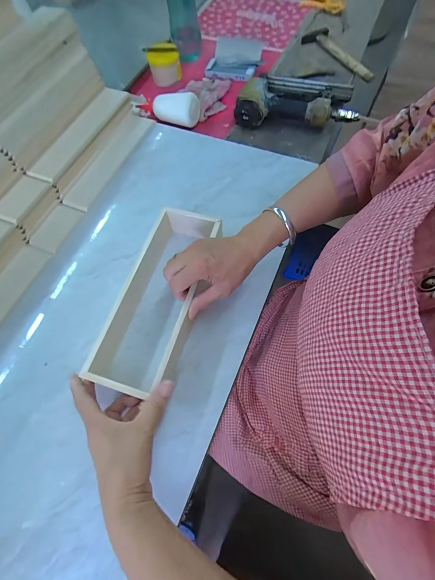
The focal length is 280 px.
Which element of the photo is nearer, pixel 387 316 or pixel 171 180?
pixel 387 316

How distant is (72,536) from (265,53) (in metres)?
1.06

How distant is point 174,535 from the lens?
0.25 m

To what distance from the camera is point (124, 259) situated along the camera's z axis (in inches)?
18.80

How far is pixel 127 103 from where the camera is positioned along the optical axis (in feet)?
2.01

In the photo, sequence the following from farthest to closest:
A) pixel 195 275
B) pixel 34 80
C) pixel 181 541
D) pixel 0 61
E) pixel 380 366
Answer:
pixel 34 80
pixel 0 61
pixel 195 275
pixel 181 541
pixel 380 366

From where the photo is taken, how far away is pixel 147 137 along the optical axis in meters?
0.60

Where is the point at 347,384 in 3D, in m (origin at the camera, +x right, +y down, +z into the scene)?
(0.081, 0.059, 0.173)

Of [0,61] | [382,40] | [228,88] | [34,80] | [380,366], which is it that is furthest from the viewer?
[382,40]

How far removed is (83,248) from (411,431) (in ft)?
1.65

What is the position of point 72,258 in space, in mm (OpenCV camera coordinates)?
(-249, -54, 477)

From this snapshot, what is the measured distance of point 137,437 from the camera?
29.3cm

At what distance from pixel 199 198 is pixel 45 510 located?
20.12 inches

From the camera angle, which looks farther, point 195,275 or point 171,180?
point 171,180

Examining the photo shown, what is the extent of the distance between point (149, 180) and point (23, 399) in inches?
16.79

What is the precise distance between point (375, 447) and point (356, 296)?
4.03 inches

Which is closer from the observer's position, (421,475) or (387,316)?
(421,475)

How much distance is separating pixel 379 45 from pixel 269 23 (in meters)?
1.60

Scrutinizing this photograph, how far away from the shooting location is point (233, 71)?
2.343 ft

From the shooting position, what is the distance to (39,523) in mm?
333

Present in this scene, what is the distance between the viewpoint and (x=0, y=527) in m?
0.33

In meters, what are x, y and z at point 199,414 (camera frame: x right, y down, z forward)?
(-0.024, 0.170, 0.377)

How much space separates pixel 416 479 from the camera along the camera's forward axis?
0.13 meters
